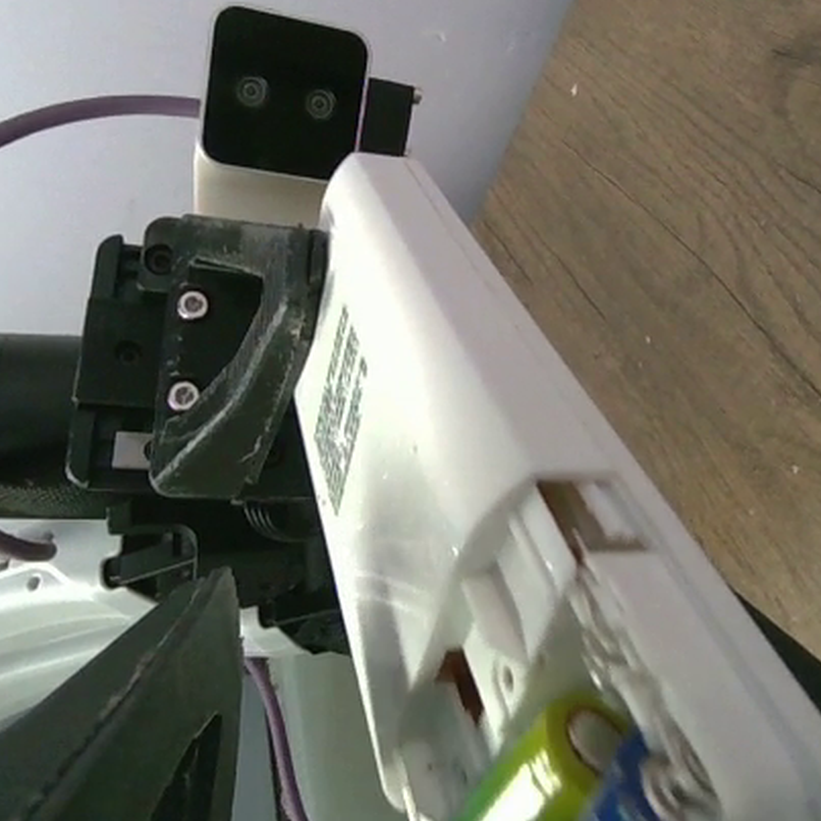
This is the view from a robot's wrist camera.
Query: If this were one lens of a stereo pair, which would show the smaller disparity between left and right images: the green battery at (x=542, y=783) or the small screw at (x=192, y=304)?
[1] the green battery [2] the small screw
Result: [2] the small screw
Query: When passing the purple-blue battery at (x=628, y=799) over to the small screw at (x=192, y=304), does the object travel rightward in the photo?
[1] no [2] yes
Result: [1] no
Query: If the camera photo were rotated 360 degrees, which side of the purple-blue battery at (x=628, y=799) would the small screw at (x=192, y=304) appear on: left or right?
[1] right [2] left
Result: [2] left
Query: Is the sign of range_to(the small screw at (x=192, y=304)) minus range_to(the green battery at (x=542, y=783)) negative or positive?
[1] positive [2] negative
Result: [1] positive
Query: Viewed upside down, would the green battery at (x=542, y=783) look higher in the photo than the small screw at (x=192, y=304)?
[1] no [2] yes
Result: [2] yes
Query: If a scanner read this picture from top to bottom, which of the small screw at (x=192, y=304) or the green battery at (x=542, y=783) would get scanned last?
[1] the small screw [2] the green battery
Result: [2] the green battery
